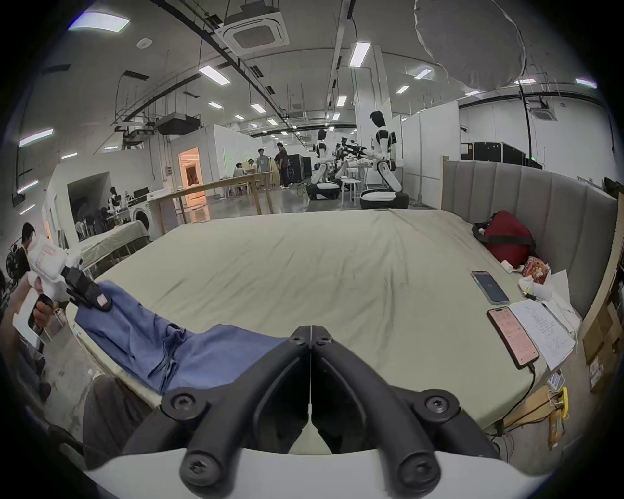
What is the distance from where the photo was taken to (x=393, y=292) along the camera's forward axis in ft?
1.279

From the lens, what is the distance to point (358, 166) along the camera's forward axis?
3.473 m

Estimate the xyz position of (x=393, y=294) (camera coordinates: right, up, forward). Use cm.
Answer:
(18.4, -10.1, 38.4)

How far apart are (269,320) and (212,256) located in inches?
17.58

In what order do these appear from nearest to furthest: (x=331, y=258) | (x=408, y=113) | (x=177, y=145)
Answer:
(x=331, y=258), (x=177, y=145), (x=408, y=113)

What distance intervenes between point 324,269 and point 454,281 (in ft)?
1.198

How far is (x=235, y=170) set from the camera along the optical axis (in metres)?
6.051

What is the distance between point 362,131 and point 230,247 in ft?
19.366

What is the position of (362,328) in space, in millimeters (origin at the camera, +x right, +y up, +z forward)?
(93, -144, 310)

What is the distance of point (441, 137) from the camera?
2.009 metres

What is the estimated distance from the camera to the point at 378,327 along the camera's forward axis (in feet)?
1.009

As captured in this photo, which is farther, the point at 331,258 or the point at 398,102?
the point at 398,102

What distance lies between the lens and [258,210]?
6.607ft

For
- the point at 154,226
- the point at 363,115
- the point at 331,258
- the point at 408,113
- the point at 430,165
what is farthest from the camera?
the point at 408,113

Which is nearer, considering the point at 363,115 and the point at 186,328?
the point at 186,328

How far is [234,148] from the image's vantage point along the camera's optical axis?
6.847 m

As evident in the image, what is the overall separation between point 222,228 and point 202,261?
436 mm

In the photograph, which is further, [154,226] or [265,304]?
[154,226]

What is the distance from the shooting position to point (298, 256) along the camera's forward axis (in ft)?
1.957

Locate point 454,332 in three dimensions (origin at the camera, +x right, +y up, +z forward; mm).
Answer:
(269, -157, 257)

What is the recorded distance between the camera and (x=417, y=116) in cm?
240.5

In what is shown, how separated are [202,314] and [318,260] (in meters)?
0.355

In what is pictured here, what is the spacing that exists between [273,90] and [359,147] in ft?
24.719
